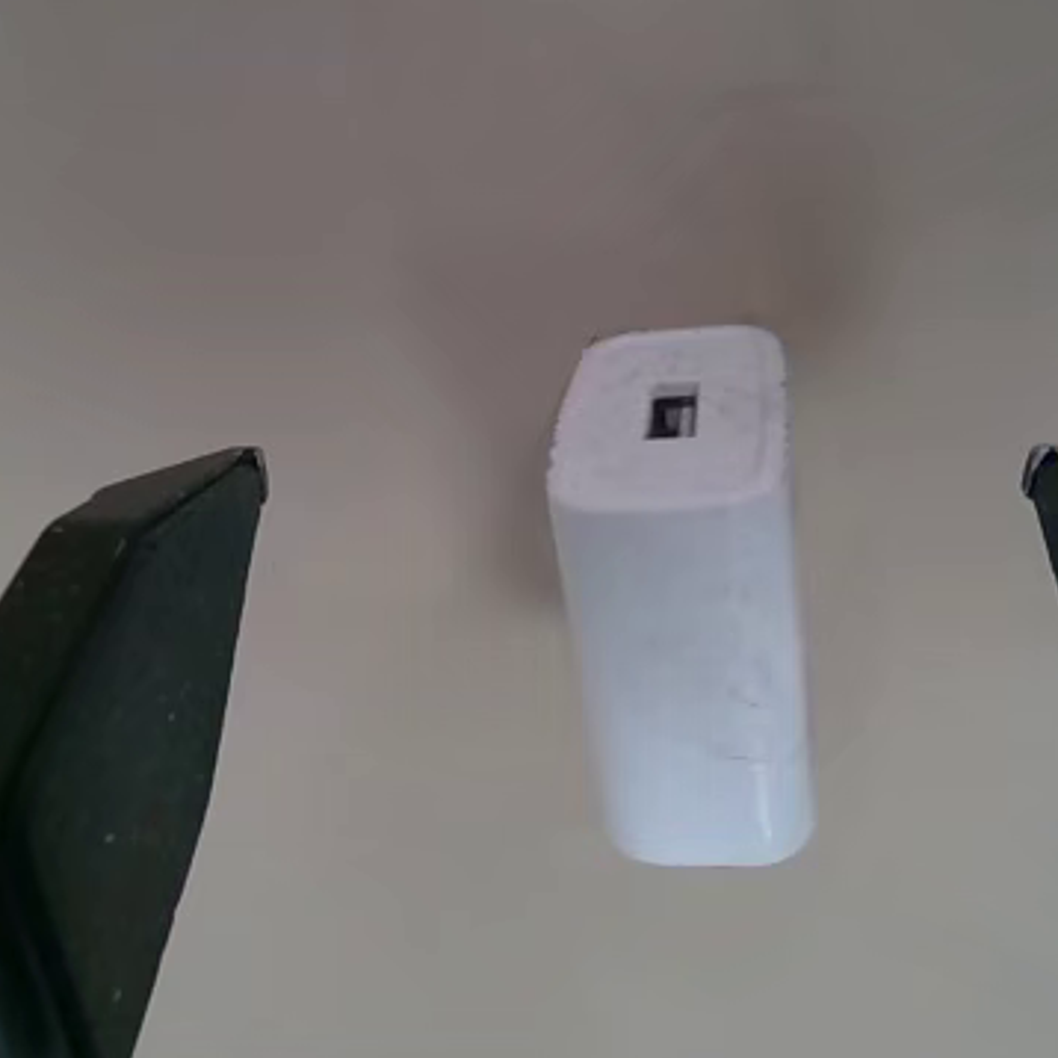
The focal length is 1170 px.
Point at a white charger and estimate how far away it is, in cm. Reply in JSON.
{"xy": [669, 462], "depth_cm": 10.2}
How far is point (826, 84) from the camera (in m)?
0.112
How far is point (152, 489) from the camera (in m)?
0.088
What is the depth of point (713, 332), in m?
0.119
